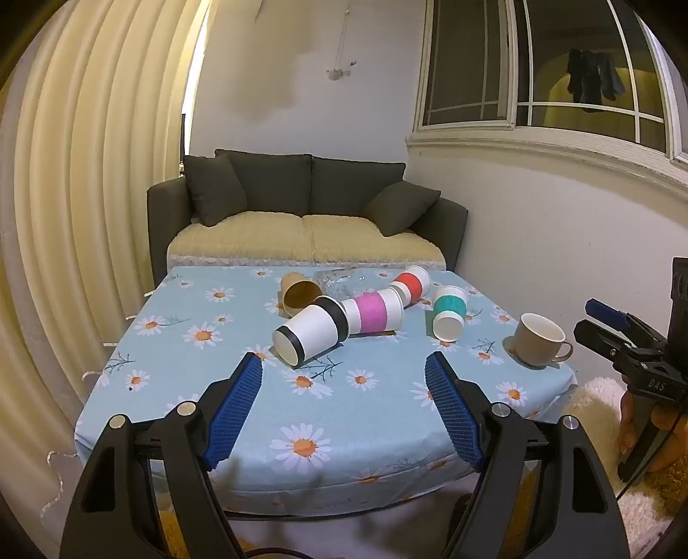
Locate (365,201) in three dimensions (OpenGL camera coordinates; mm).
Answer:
(107, 473, -1413)

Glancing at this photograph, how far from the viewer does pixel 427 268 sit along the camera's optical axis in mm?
1082

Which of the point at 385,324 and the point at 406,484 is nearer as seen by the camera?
the point at 406,484

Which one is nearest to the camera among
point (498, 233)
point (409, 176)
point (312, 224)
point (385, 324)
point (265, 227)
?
point (385, 324)

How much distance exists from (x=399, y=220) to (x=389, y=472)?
1069 millimetres

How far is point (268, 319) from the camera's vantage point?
0.435 metres

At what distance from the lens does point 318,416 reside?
273 mm

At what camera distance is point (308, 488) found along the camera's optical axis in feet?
0.732

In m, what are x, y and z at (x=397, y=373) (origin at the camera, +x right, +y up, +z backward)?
(0.073, -0.120, -0.356)

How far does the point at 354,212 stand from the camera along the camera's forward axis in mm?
1429

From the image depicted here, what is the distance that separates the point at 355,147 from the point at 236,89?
2.727 feet

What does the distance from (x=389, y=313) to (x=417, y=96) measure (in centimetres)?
164.6

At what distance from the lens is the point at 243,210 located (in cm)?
120.3

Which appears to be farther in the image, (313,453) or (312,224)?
(312,224)

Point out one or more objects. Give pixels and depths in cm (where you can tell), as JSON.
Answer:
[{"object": "beige mug", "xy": [540, 340], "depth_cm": 35.0}, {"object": "dark sofa", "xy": [300, 212]}, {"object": "brown cup", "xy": [299, 293], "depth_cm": 45.4}, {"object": "clear glass", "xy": [336, 280]}, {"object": "teal-banded cup", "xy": [448, 312], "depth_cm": 42.3}, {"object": "black-banded white cup", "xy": [312, 331], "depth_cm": 33.9}]

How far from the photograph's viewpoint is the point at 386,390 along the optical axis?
323 mm

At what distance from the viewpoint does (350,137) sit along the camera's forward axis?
1.436 metres

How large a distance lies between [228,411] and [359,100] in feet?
5.683
